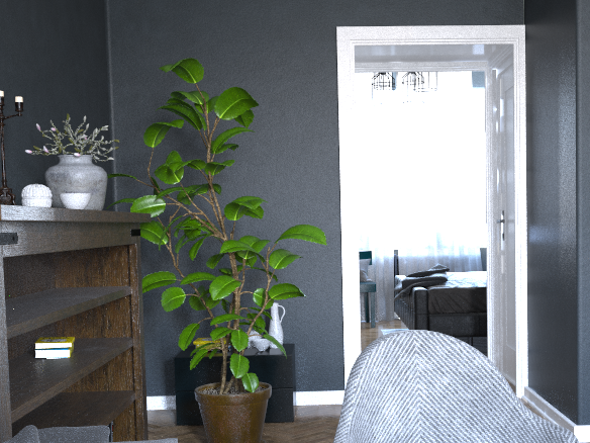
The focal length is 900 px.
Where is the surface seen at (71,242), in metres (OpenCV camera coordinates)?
(-0.73, 0.07, 3.02)

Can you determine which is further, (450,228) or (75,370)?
(450,228)

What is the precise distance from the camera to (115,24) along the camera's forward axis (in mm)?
5525

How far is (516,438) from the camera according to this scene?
2293 mm

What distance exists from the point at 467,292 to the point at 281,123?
2.61 meters

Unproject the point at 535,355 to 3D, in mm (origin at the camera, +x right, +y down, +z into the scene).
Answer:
(1429, 792, 5187)

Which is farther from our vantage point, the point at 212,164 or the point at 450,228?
the point at 450,228

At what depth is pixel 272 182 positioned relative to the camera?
216 inches

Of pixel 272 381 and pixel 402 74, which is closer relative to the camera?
pixel 272 381

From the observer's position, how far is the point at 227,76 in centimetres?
550

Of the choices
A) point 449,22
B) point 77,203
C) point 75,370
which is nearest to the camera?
point 75,370

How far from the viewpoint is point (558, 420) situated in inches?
181

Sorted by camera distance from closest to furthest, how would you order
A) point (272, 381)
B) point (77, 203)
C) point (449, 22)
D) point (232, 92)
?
point (77, 203)
point (232, 92)
point (272, 381)
point (449, 22)

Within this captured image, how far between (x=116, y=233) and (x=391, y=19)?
255 centimetres

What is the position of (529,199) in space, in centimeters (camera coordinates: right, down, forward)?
(141, -13, 531)

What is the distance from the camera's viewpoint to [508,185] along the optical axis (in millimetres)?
6075

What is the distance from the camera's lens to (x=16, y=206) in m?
2.38

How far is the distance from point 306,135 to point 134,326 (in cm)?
191

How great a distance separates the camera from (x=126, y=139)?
217 inches

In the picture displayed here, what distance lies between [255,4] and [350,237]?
1.49 m

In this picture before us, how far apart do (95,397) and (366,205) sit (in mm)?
6318

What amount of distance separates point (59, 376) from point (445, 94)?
760cm

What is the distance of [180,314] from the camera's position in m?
5.51
